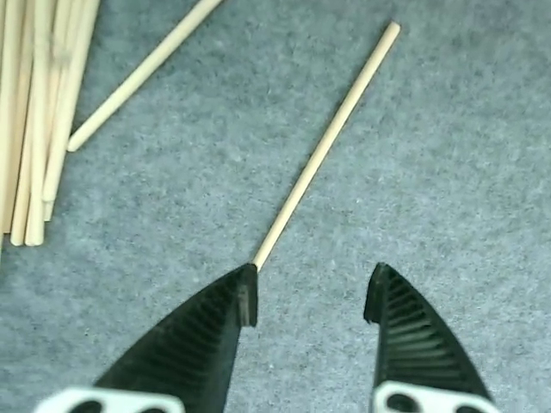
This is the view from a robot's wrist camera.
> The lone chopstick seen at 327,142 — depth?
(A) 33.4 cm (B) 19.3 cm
(B) 19.3 cm
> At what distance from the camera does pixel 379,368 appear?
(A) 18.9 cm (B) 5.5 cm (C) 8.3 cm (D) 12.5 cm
(C) 8.3 cm
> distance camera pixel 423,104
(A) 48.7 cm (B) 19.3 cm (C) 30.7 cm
(B) 19.3 cm
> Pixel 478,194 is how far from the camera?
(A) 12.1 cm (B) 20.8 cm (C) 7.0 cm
(B) 20.8 cm
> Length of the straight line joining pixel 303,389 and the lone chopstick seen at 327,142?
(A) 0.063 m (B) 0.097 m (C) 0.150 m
(C) 0.150 m
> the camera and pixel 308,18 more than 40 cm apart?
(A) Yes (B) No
(B) No
